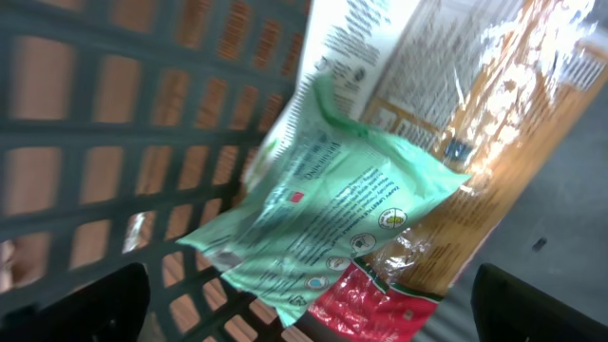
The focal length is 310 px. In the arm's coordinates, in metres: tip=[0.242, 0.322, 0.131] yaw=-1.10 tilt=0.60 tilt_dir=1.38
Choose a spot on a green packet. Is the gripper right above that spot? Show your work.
Green packet: pixel (353, 184)
Where the gripper would land: (361, 232)
Offset right in the image ≈ -0.002 m
Offset up in the image ≈ 0.023 m
Image right, in the arm's axes = (cos(yaw), sin(yaw)) = (cos(-1.10), sin(-1.10)) = (0.454, -0.891)
Image up, in the arm's axes = (-sin(yaw), cos(yaw)) = (0.891, 0.454)
Move = offset right × image right + offset up × image up = -0.002 × (0.454, -0.891) + 0.023 × (0.891, 0.454) = (0.020, 0.012) m
Goal = tip + move = (0.242, 0.322) + (0.020, 0.012) = (0.262, 0.334) m
Distance to move = √(0.020² + 0.012²) = 0.023 m
Lined up (within 0.02 m)? 0.023 ≥ 0.02, so no
